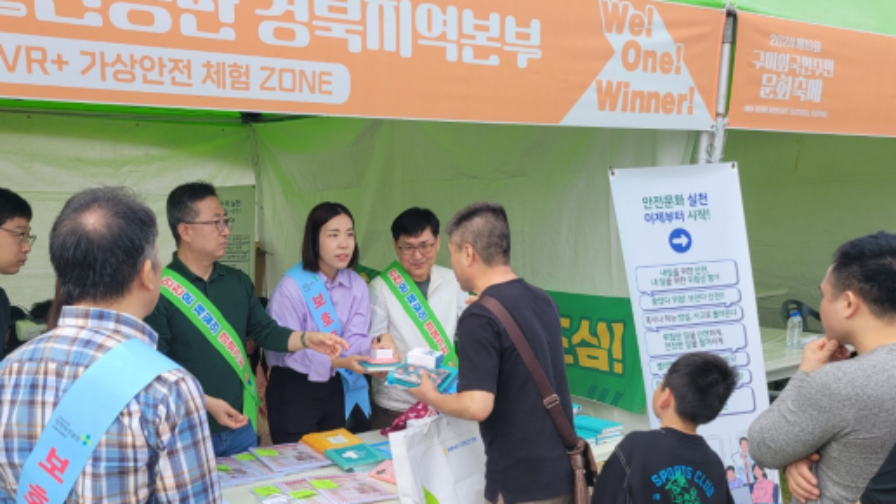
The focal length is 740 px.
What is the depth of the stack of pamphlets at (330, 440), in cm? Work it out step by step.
Edge pixels: (300, 440), (361, 441)
Real size: about 23.8 cm
Size in the image = sqrt((361 - 300)^2 + (441 - 440)^2) = 61 px
Distance from the camera = focal length * real size / size in the image = 740 * 23.8 / 61 = 288.7 cm
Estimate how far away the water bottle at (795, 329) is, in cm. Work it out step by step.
Edge pixels: (794, 310), (794, 349)
Real size: about 25.4 cm
Size in the image = 349 - 310 = 39 px
Distance from the camera = focal length * real size / size in the image = 740 * 25.4 / 39 = 481.9 cm
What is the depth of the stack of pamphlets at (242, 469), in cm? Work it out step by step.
Edge pixels: (219, 480), (271, 470)
Real size: about 18.2 cm
Size in the image = sqrt((271 - 219)^2 + (480 - 470)^2) = 53 px
Distance from the camera = focal length * real size / size in the image = 740 * 18.2 / 53 = 254.1 cm
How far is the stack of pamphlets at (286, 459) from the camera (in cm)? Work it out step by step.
Edge pixels: (251, 450), (330, 464)
Real size: about 29.3 cm
Size in the image = sqrt((330 - 251)^2 + (464 - 450)^2) = 80 px
Distance from the camera = focal length * real size / size in the image = 740 * 29.3 / 80 = 271.0 cm
